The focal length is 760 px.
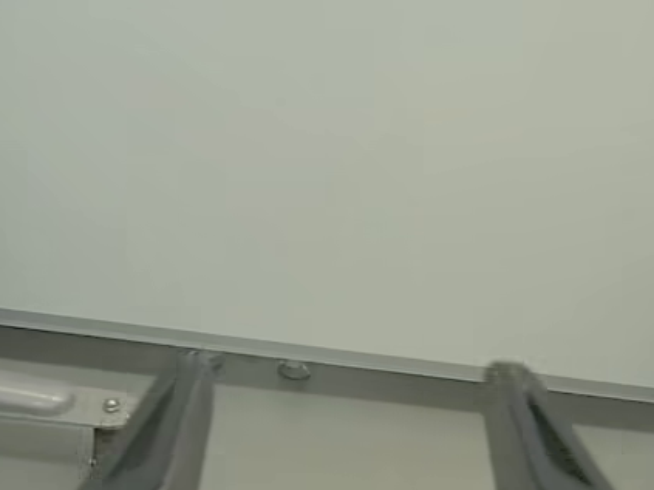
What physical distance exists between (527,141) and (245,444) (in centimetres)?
38.9

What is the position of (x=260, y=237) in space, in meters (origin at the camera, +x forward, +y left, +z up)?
(0.762, 0.065, 0.006)

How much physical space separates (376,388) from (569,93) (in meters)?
0.36

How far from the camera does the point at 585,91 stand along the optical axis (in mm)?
704

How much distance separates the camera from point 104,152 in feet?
2.36

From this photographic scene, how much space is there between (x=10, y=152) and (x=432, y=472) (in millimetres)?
502

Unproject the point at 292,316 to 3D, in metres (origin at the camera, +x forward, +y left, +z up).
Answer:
(0.801, 0.036, -0.075)

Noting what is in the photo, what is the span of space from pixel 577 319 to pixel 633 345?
0.07m

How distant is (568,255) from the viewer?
0.77m

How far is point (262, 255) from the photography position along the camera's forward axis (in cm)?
76.9

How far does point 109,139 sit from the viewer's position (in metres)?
0.71

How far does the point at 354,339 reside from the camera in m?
0.81

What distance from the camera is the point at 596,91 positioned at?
2.311ft

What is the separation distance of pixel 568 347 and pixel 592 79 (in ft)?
0.92

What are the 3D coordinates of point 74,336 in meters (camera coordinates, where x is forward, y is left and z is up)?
(0.822, 0.274, -0.098)

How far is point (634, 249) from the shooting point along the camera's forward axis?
770 millimetres

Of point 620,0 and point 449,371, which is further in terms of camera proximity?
point 449,371

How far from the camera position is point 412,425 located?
0.80 meters

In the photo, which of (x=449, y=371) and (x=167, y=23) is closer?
(x=167, y=23)

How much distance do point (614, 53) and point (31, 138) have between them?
51.5cm
